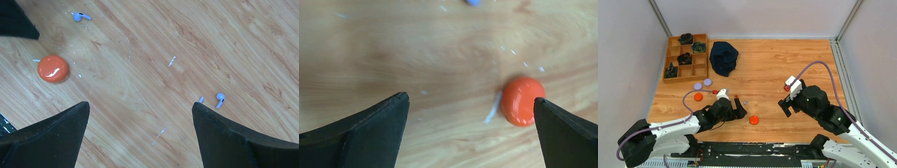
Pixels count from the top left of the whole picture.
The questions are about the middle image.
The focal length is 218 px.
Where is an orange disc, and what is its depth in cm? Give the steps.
Pixel: (523, 100)
Edge pixels: (511, 123), (530, 78)
Size in pixels = √((530 − 511)² + (123 − 78)²) = 49 px
Real size ≈ 4.7 cm
Distance = focal length × real size / size in pixels = 218 × 4.7 / 49 = 20.9 cm
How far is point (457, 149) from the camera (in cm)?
19.4
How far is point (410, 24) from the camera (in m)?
0.16
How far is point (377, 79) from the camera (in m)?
0.15
